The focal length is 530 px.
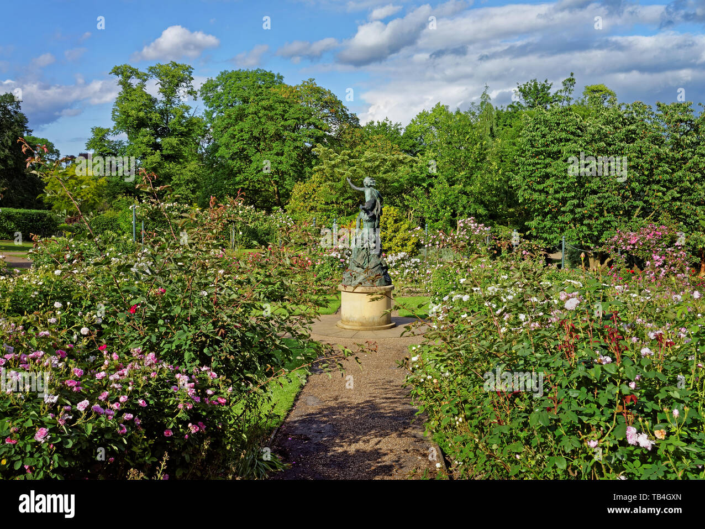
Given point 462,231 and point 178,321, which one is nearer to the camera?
point 178,321

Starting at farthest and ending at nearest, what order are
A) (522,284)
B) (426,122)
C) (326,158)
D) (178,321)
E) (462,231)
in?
1. (426,122)
2. (326,158)
3. (462,231)
4. (522,284)
5. (178,321)

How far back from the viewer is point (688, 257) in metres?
15.0

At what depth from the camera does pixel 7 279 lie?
292 inches

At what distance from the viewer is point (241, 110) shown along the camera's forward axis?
1334 inches

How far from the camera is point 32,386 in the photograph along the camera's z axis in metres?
2.72

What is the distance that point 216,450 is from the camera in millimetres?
3721

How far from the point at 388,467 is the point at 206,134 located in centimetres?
3715

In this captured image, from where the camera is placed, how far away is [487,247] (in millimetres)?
7989

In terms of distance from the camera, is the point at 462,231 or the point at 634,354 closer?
the point at 634,354

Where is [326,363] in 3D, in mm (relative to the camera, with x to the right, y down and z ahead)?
(-201, 762, 4023)

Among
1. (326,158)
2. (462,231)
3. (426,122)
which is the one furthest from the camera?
(426,122)

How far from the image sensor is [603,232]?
21513mm

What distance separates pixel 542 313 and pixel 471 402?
947 millimetres

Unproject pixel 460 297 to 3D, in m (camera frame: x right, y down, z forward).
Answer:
(1.09, 0.33, 5.33)

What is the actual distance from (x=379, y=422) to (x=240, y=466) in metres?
1.99

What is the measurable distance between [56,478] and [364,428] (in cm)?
339

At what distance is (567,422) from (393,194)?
27.2 m

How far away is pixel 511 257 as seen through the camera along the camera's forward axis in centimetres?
708

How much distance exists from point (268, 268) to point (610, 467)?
106 inches

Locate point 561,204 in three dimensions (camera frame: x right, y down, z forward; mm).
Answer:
(8835, -2546, 22226)

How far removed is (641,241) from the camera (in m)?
16.2

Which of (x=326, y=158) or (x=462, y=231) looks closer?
(x=462, y=231)
